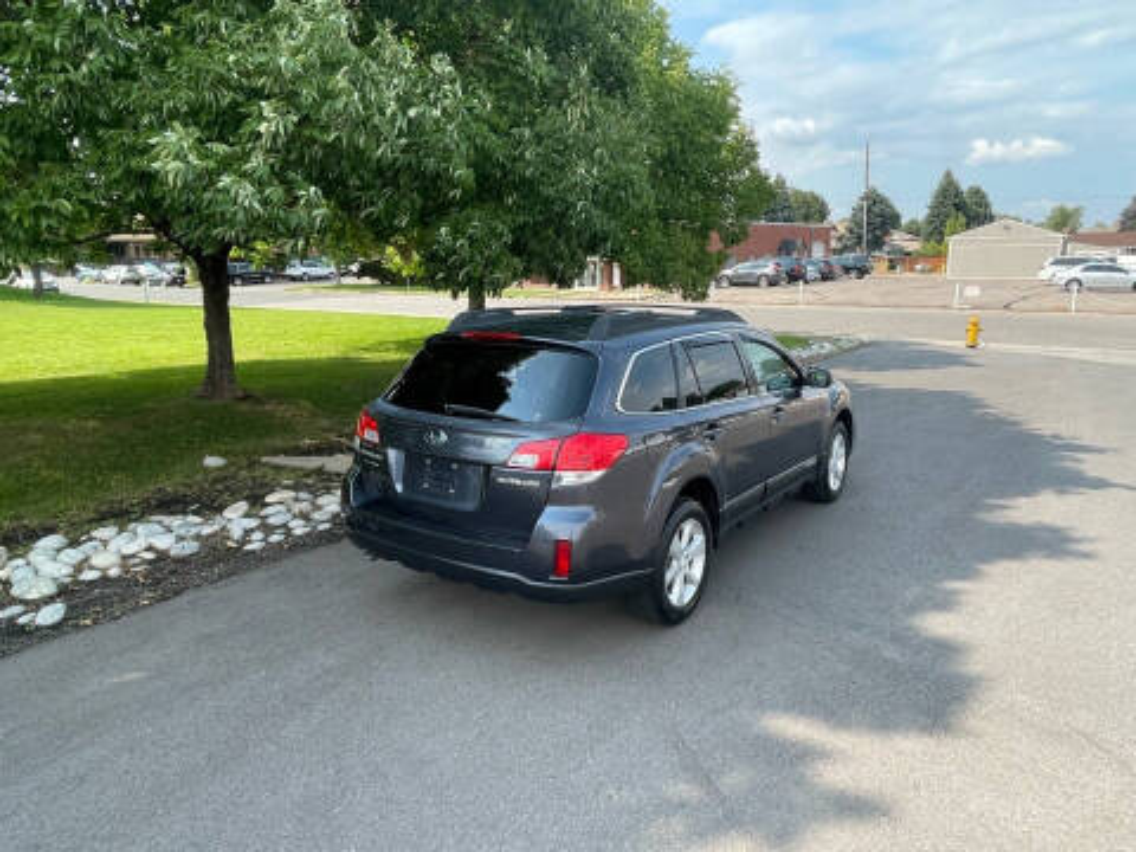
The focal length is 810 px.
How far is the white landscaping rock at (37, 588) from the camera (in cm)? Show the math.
Edges: (9, 590), (58, 588)
True size ≈ 29.7 cm
Size in pixels = sqrt((58 - 9)^2 + (590 - 588)^2) = 49 px
Distance from the camera = focal length * true size / size in pixels = 810 * 29.7 / 49 = 491.0 cm
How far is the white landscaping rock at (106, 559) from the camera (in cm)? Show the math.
Edges: (89, 565), (119, 553)
True size ≈ 21.7 cm
Size in pixels = sqrt((119 - 89)^2 + (565 - 553)^2) = 32 px
Distance from the camera = focal length * true size / size in pixels = 810 * 21.7 / 32 = 549.3 cm
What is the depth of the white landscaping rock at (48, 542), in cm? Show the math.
Edges: (33, 544), (67, 543)
True size ≈ 23.7 cm
Size in pixels = sqrt((67 - 33)^2 + (544 - 543)^2) = 34 px
Distance from the camera = focal length * true size / size in pixels = 810 * 23.7 / 34 = 564.6 cm
